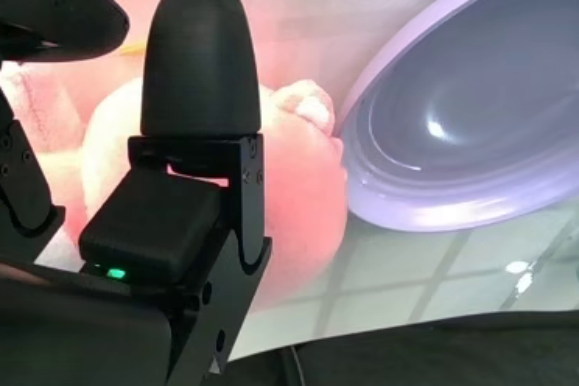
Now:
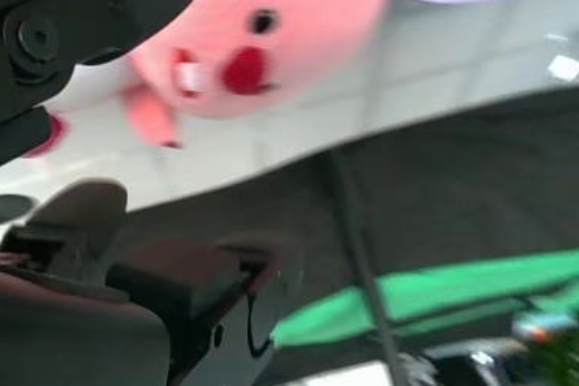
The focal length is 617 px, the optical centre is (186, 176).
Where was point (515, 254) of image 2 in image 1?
out of view
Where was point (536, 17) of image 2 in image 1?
[489, 247]
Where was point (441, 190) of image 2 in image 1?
out of view
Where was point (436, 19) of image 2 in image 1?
[395, 239]
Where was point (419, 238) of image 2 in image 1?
out of view
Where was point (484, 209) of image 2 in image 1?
out of view
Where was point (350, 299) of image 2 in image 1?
out of view
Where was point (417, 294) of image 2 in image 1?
out of view
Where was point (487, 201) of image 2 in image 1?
out of view
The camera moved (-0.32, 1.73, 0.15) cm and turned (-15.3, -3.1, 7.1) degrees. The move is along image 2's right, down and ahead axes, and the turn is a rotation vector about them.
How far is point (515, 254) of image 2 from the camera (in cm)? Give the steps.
In image 1: out of view, so can't triangulate
Depth by eye ≈ 86.2 cm
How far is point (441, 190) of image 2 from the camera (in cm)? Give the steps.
In image 1: out of view, so can't triangulate
Depth by eye ≈ 89.6 cm
